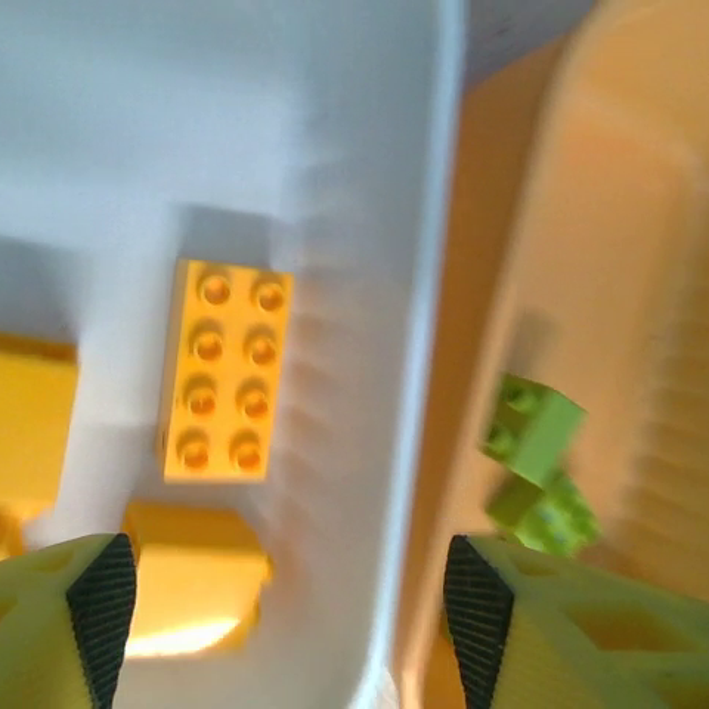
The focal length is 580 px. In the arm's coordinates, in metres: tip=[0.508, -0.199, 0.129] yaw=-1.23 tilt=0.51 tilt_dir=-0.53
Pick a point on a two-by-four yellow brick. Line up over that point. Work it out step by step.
Two-by-four yellow brick: at (226, 371)
Going straight down, the gripper lands at: (183, 435)
Offset right in the picture ≈ 0.013 m
Offset up in the picture ≈ 0.019 m
Picture right, in the arm's axes = (cos(yaw), sin(yaw)) = (cos(-1.23), sin(-1.23)) = (0.334, -0.942)
Picture up, in the arm's axes = (-sin(yaw), cos(yaw)) = (0.942, 0.334)
Move = offset right × picture right + offset up × picture up = 0.013 × (0.334, -0.942) + 0.019 × (0.942, 0.334) = (0.022, -0.006) m
Target = tip + move = (0.508, -0.199) + (0.022, -0.006) = (0.530, -0.205) m
Distance to move = √(0.022² + (-0.006)²) = 0.023 m
Lined up before moving (within 0.02 m)? 0.023 ≥ 0.02, so no
